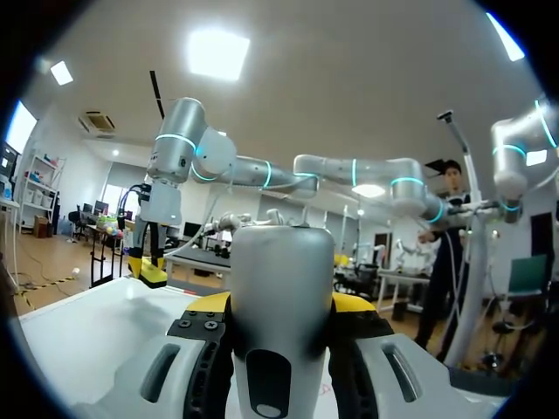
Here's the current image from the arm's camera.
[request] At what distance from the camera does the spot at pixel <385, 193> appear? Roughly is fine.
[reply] about 4.3 m
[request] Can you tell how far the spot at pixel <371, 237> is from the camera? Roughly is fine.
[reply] about 5.3 m
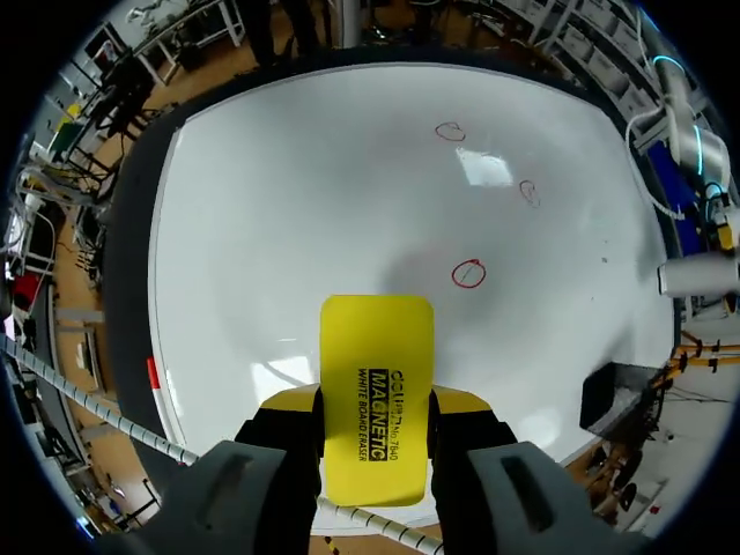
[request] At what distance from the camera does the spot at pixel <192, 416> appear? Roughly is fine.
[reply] about 0.2 m
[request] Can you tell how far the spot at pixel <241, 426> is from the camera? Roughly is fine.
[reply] about 0.2 m
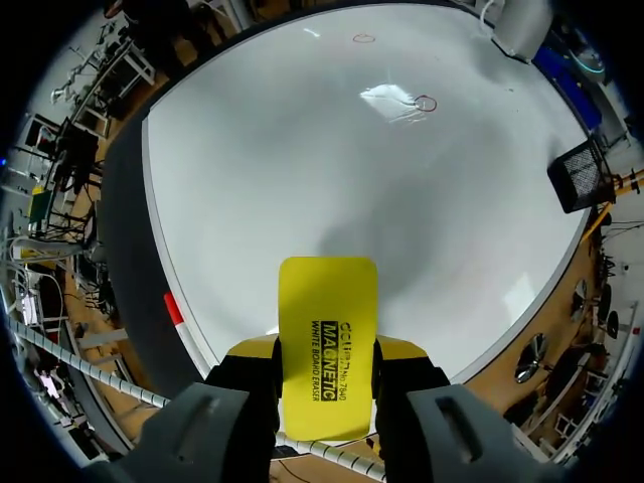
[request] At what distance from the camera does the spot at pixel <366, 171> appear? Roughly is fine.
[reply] about 0.2 m
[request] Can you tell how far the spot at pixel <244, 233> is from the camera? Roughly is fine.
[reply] about 0.2 m
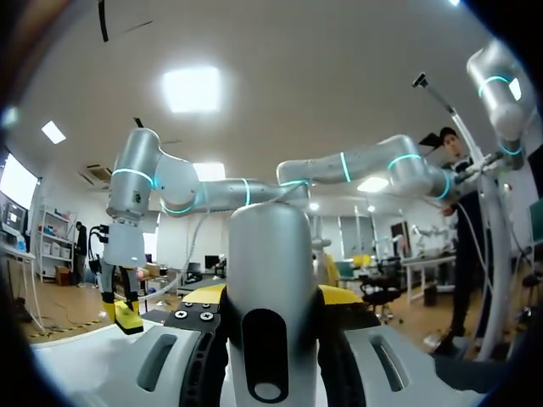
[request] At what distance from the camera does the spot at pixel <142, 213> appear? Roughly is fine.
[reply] about 0.3 m
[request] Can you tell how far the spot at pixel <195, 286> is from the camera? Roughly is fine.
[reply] about 1.4 m
